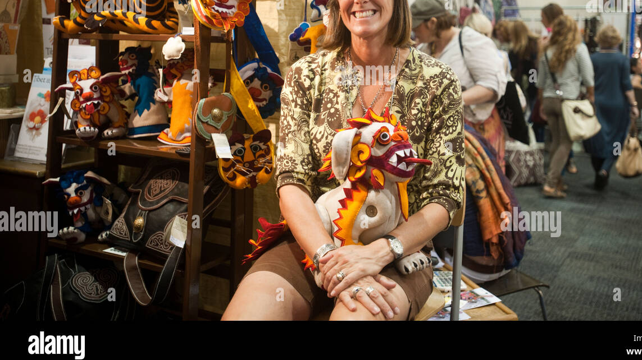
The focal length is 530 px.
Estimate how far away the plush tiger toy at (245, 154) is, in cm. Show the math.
Edge pixels: (237, 132), (237, 189)
Real size ≈ 19.5 cm
Size in the image = 189 - 132 = 57 px
Depth = focal length * real size / size in the image = 530 * 19.5 / 57 = 181.3 cm
